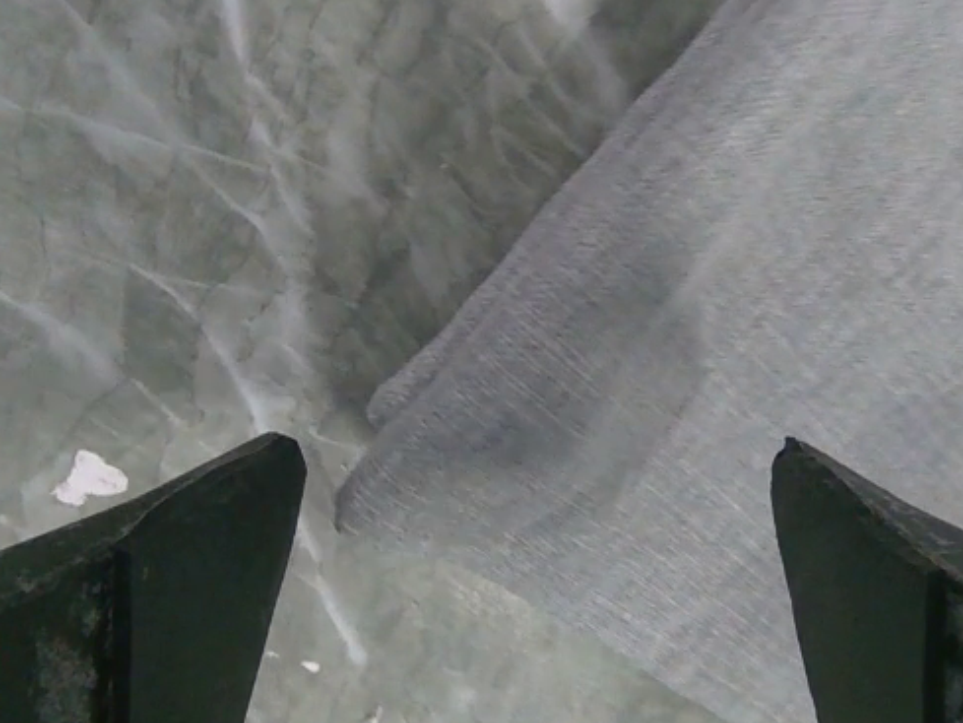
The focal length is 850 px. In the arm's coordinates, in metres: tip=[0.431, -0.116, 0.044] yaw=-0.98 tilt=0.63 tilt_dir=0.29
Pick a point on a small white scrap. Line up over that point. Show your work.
Small white scrap: pixel (97, 479)
Going straight down, the gripper lands at: (521, 425)
Offset right in the image ≈ -0.080 m
Offset up in the image ≈ -0.011 m
Image right, in the arm's axes = (cos(yaw), sin(yaw)) = (cos(-0.98), sin(-0.98)) = (0.557, -0.830)
Image up, in the arm's axes = (-sin(yaw), cos(yaw)) = (0.830, 0.557)
Move = offset right × image right + offset up × image up = -0.080 × (0.557, -0.830) + (-0.011) × (0.830, 0.557) = (-0.054, 0.060) m
Target = tip + move = (0.431, -0.116) + (-0.054, 0.060) = (0.377, -0.056) m
Distance to move = √((-0.054)² + 0.060²) = 0.081 m
Lined up already (within 0.02 m)? 0.081 ≥ 0.02, so no
